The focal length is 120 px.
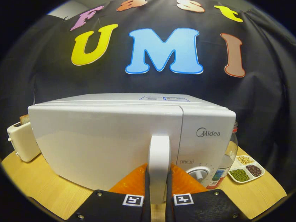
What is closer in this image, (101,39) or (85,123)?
(85,123)

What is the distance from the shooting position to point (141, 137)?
12.4cm

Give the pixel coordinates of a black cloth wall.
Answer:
(264,93)

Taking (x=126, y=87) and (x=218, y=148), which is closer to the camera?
(x=218, y=148)

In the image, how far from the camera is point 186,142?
0.12 metres

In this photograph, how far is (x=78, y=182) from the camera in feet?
0.57

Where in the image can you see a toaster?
(22, 141)

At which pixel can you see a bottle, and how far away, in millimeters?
(229,153), 156 millimeters

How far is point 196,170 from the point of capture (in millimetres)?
128

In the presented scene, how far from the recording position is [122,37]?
0.47m

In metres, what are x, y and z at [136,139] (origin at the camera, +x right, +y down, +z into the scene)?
(-0.013, 0.037, 0.125)

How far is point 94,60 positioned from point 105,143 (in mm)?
578

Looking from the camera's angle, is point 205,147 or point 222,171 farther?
point 222,171

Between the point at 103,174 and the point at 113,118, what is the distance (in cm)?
11.4

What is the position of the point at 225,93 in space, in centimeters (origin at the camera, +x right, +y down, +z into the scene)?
(35.2, -10.0, 44.2)

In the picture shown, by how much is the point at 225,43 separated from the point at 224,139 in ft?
1.94

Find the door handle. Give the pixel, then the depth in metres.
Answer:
(158, 156), 0.103 metres

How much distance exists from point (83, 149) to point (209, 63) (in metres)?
0.56

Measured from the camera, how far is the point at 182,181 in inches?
3.40

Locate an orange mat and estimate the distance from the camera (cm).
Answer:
[130,183], 8.7 cm

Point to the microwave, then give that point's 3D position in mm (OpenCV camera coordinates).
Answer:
(106, 142), at (-52, 44, 131)

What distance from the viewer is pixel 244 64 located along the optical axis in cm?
38.9

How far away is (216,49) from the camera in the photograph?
0.41m
